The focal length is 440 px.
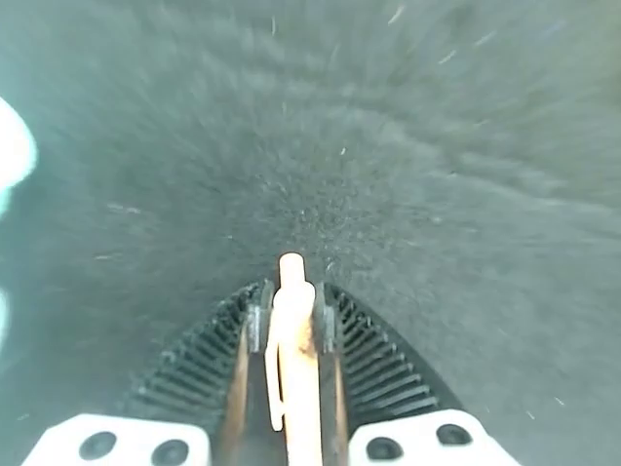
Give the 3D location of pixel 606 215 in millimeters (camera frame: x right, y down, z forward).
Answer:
(96, -6, 145)

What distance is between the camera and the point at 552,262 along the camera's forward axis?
15.2 centimetres

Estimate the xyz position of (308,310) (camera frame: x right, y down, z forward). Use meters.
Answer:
(-0.001, 0.023, 0.133)

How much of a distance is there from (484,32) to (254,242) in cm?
9.2

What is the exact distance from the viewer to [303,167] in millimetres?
139

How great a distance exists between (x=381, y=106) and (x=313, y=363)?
3.20 inches

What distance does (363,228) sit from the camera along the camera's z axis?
0.485ft

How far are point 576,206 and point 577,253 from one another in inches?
0.70

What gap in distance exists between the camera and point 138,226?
14.6 cm

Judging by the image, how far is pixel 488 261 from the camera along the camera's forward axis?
15.2cm

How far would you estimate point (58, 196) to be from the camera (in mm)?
141

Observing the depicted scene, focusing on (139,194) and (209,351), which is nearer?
(209,351)

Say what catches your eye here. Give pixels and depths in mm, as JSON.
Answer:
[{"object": "yellow-orange pencil", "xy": [291, 331], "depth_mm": 134}]

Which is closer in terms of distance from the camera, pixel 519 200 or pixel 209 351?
pixel 209 351

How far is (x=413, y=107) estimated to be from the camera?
0.131 meters

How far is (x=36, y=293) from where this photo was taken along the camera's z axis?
15.4 cm

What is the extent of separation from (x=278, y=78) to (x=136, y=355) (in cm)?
11.2
